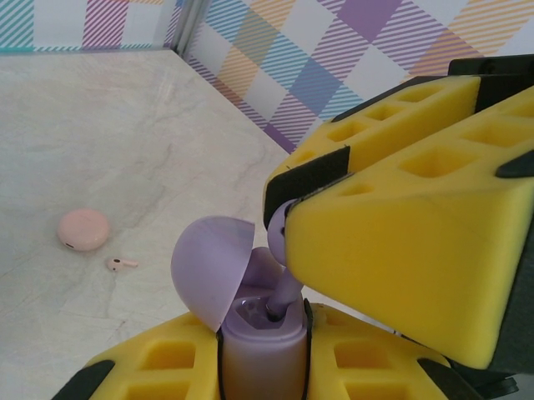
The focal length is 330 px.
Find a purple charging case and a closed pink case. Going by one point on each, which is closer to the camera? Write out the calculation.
Purple charging case: at (263, 359), depth ≈ 6.9 cm
Closed pink case: at (84, 229), depth ≈ 34.6 cm
Compare the depths: 6.9 < 34.6
Answer: purple charging case
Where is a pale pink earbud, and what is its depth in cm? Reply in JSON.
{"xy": [122, 263], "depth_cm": 35.1}
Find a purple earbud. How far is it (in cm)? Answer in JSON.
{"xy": [284, 292], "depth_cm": 7.7}
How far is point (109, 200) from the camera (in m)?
0.408
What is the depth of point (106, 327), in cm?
31.3
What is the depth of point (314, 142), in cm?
8.7
